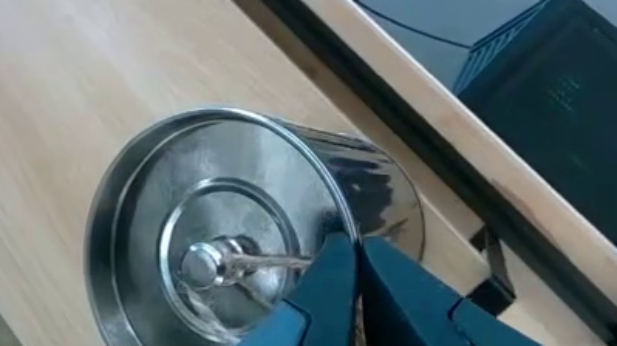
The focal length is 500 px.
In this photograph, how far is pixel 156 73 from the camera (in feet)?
0.688

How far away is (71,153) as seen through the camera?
224mm

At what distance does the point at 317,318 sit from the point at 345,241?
3.3 centimetres

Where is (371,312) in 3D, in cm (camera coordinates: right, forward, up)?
(1.1, 8.9, -2.5)

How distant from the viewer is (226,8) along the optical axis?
203 millimetres

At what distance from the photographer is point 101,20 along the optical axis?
0.717ft

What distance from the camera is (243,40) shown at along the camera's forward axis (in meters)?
0.200

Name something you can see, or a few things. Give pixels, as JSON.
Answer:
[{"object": "small pin", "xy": [207, 263]}]

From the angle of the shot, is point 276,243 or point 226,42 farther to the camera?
point 226,42

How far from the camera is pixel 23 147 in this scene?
23.4cm

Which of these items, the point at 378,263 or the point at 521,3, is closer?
the point at 378,263

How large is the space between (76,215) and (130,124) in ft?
0.158

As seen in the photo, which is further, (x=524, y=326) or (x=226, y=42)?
(x=524, y=326)

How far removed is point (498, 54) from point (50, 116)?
577mm

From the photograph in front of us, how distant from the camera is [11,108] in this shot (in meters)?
0.236

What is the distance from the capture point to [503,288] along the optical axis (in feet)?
0.584

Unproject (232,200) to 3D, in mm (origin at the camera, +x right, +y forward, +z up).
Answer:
(-19, 129, -7)

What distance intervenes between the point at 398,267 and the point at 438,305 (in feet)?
0.050
